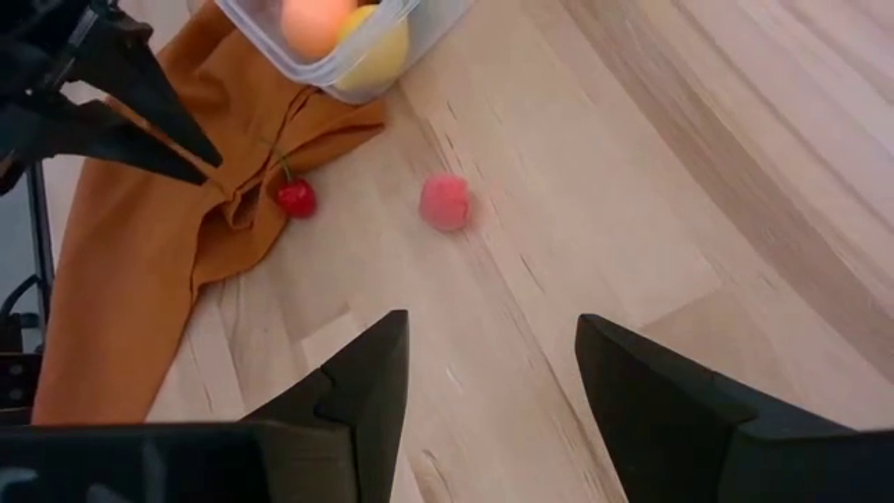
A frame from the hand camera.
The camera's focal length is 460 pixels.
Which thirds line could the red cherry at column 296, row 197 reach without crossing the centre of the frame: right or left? left
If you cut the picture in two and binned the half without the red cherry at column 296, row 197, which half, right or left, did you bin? right
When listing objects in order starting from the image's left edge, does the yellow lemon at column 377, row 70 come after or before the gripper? before
